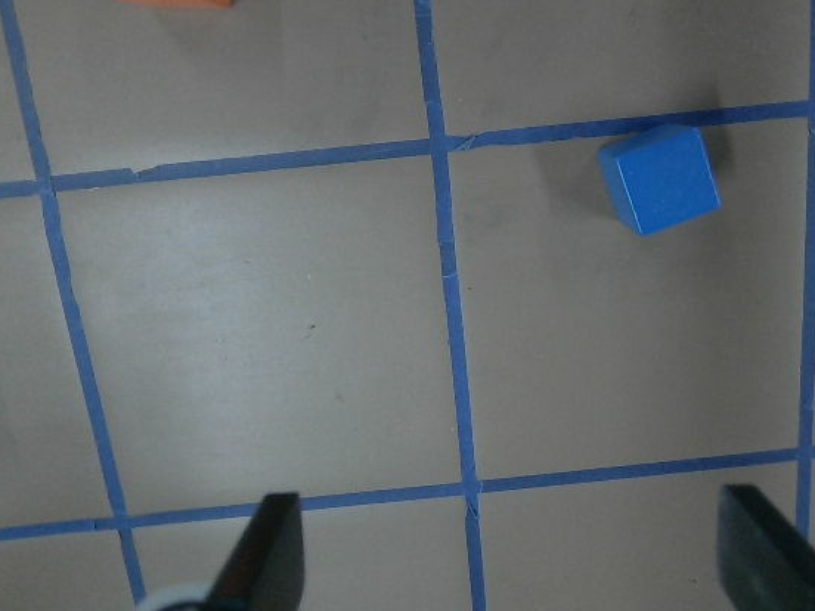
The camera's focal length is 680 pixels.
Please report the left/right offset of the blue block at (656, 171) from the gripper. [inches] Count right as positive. 3.9
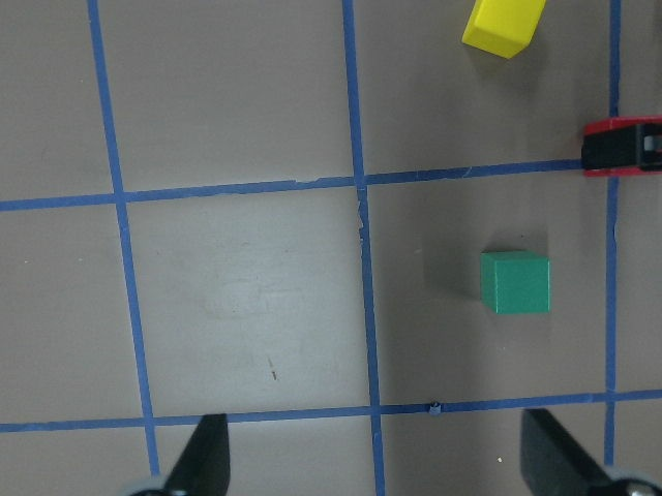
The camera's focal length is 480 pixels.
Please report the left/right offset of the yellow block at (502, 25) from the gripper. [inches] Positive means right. 5.0
